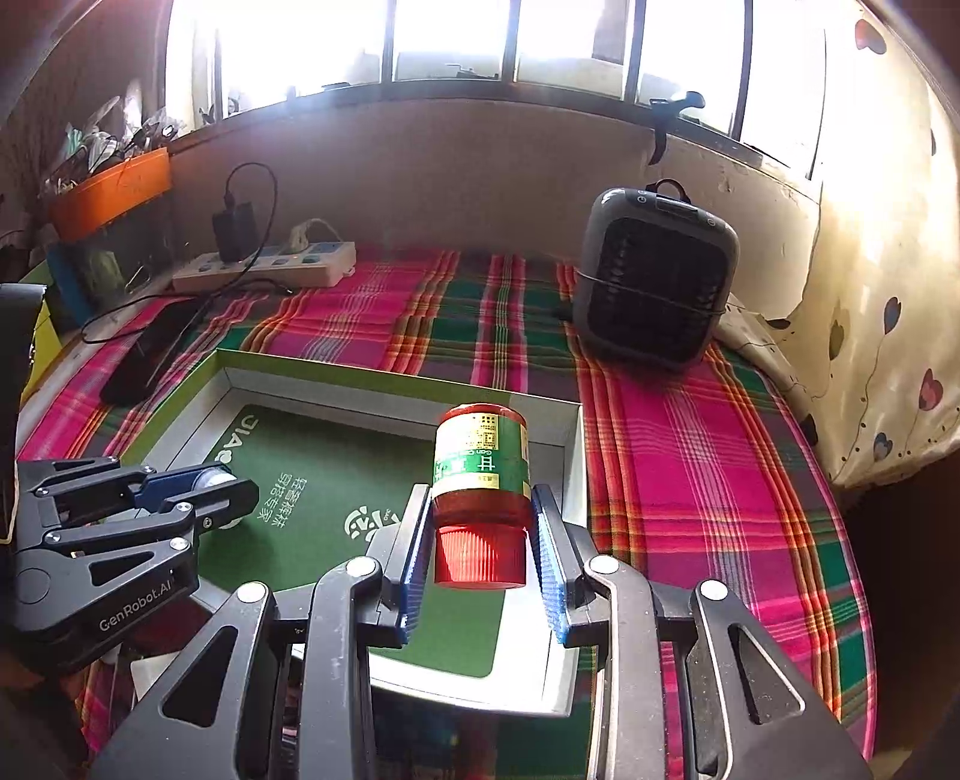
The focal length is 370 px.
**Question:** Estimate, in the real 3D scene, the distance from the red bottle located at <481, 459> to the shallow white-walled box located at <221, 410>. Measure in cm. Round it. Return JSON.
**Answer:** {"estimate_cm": 21}

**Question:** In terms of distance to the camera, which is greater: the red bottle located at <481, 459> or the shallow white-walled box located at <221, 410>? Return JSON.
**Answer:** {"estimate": "shallow white-walled box"}

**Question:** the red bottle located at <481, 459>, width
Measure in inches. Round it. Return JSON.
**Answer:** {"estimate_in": 1}

